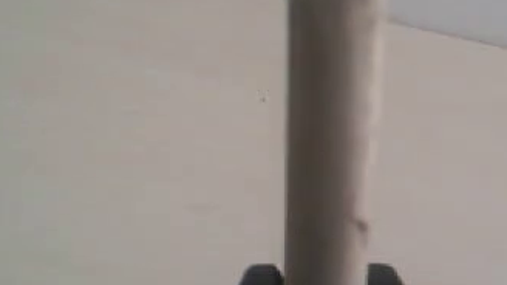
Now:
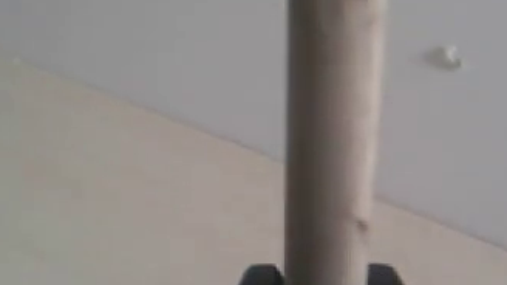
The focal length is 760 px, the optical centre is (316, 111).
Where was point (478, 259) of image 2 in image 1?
hidden
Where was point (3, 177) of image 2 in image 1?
out of view
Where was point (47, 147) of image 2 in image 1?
out of view
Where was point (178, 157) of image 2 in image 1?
out of view
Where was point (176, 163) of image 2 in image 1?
out of view
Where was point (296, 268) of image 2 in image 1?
on the gripper
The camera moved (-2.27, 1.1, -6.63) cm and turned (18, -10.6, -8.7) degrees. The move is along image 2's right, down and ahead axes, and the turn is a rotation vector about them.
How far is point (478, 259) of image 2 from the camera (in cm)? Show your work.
In image 1: hidden, so can't triangulate
Depth by eye ~ 55.4 cm
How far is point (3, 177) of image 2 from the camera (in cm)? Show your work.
In image 1: out of view, so can't triangulate
Depth by eye ~ 48.4 cm
